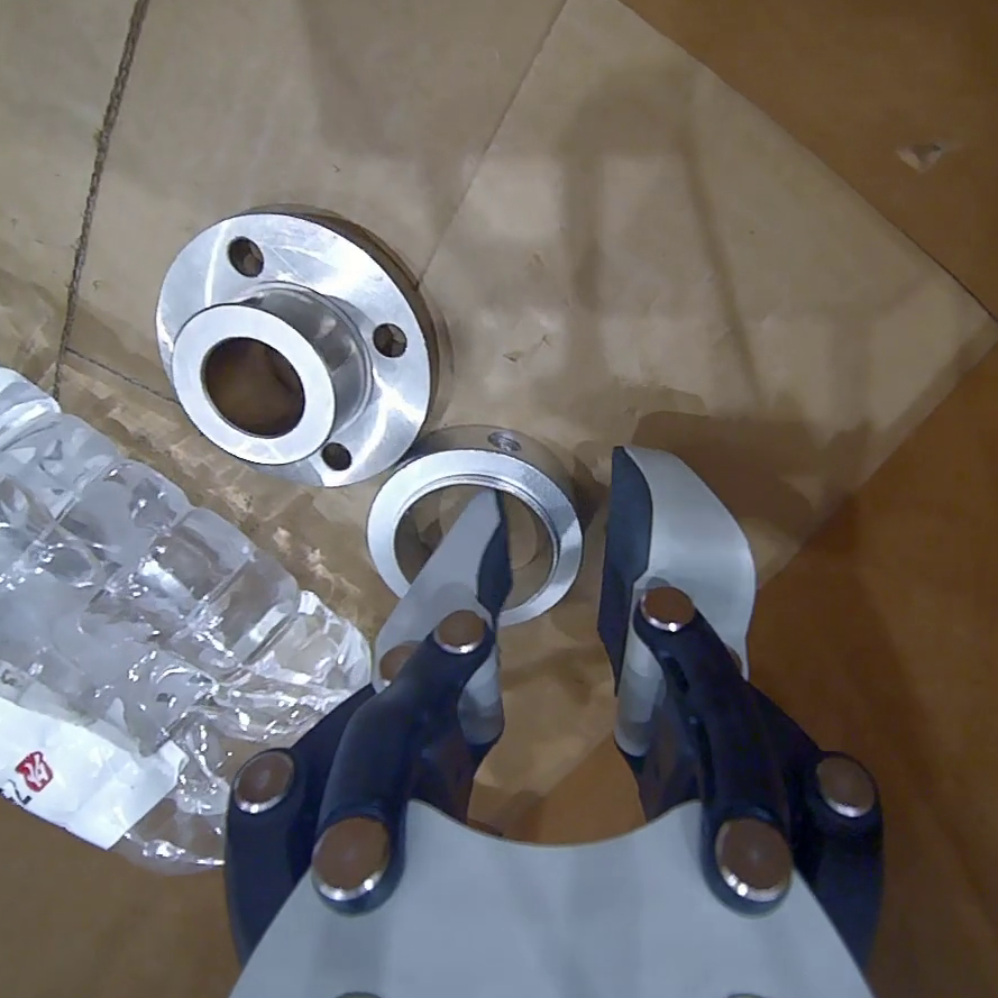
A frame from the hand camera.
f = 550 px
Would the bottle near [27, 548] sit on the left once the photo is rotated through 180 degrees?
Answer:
No.
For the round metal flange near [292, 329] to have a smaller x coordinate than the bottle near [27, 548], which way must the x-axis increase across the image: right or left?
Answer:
Left.
